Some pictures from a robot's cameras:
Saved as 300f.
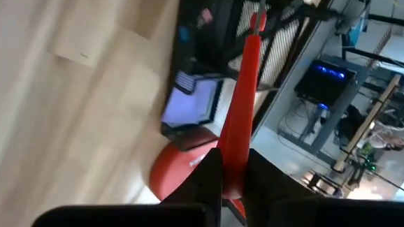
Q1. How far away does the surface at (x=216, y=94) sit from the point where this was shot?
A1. Roughly 14.2 in.

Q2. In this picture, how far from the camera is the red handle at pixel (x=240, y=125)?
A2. Its depth is about 3.7 in.

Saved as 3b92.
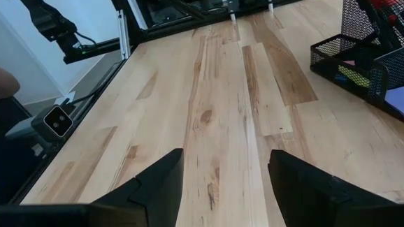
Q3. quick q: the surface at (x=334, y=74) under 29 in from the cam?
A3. yes

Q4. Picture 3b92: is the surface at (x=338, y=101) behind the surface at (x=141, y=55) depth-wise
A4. no

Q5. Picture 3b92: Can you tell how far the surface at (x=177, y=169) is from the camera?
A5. About 3.4 in.

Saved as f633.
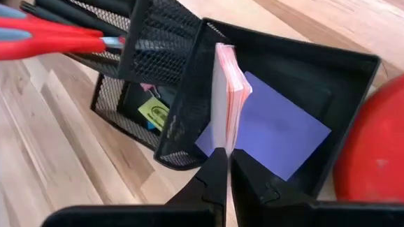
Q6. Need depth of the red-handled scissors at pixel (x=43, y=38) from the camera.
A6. 5.1 in, roughly.

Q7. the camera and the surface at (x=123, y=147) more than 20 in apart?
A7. no

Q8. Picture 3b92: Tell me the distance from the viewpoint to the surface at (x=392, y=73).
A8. Close to 9.9 in.

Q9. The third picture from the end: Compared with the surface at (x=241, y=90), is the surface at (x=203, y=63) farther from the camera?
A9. yes

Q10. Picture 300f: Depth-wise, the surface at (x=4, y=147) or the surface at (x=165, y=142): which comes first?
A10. the surface at (x=4, y=147)

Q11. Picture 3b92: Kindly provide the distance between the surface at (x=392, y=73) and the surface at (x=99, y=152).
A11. Close to 15.4 in.

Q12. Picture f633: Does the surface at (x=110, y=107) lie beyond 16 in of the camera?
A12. no

